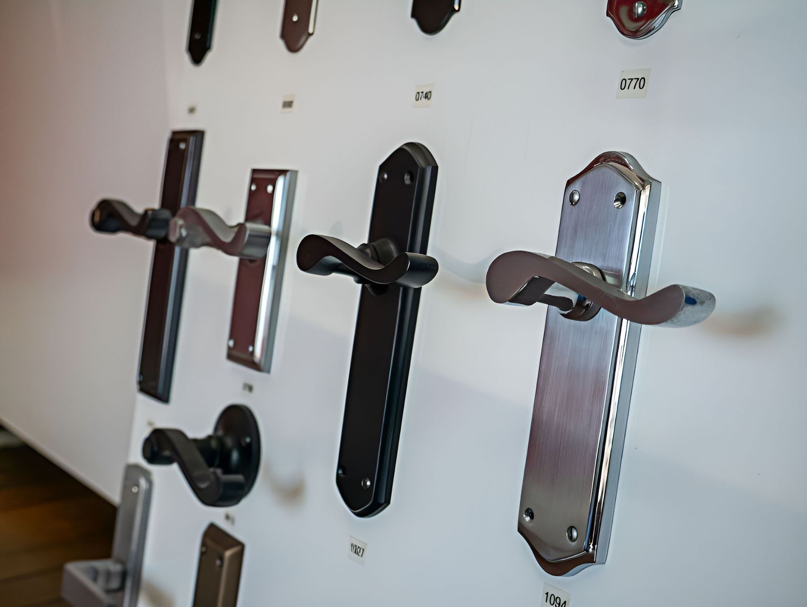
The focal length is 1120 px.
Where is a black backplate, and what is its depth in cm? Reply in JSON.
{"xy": [385, 337], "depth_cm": 60.3}
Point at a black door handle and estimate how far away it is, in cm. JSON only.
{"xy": [365, 261], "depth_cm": 56.5}
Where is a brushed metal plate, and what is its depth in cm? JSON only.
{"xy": [586, 371], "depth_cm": 50.9}
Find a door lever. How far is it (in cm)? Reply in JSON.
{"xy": [589, 291], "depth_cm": 46.7}
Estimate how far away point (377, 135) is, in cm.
63.3
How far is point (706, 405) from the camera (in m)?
0.478
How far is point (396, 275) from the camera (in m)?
0.545
